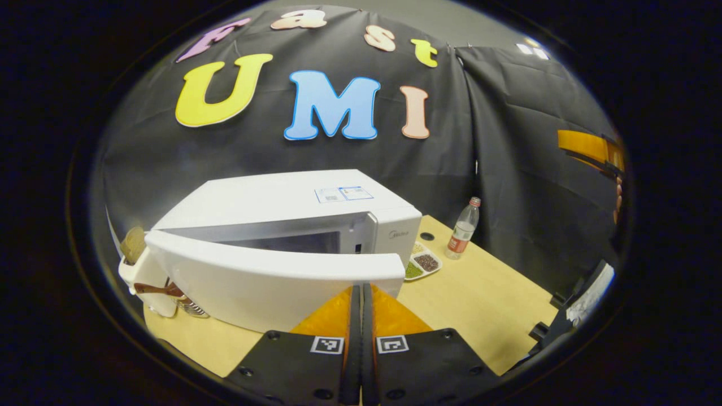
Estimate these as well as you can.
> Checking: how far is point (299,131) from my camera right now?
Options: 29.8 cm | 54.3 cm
54.3 cm
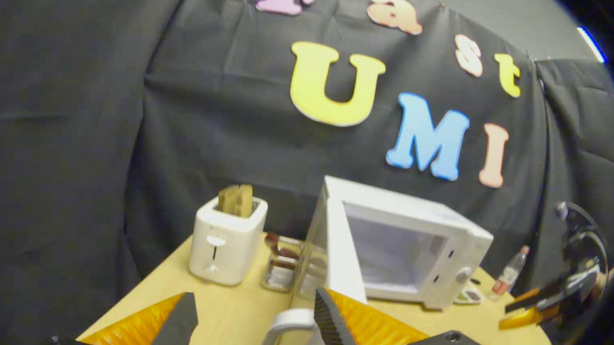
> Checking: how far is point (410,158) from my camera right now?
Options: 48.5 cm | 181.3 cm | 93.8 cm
93.8 cm
